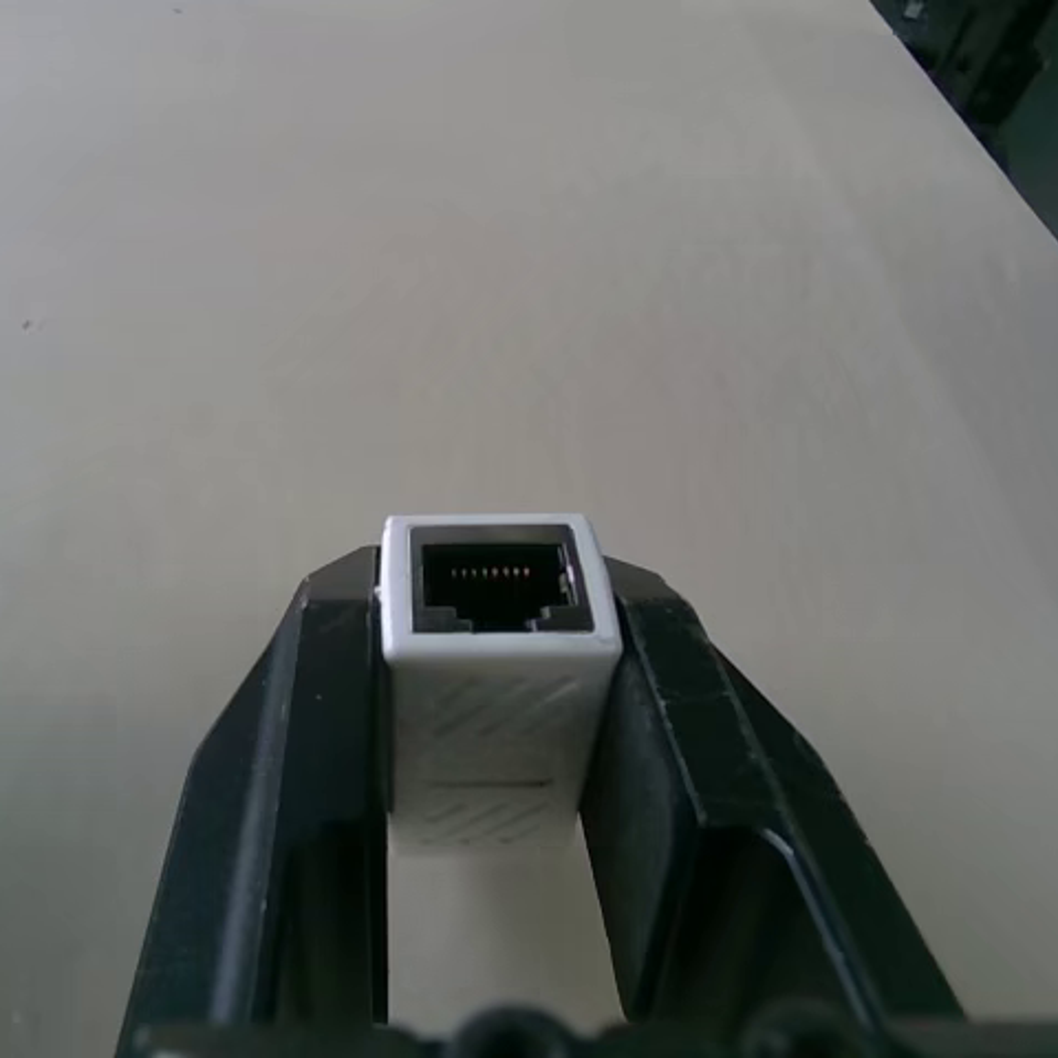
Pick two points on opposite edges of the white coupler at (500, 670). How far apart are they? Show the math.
Physical size ≈ 3.4 cm
Edges: (497, 514), (505, 849)
Size in pixels = √((505 - 497)² + (849 - 514)²) = 335 px
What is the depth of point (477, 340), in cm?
15.7
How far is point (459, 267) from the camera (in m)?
0.17
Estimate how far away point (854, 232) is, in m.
0.19
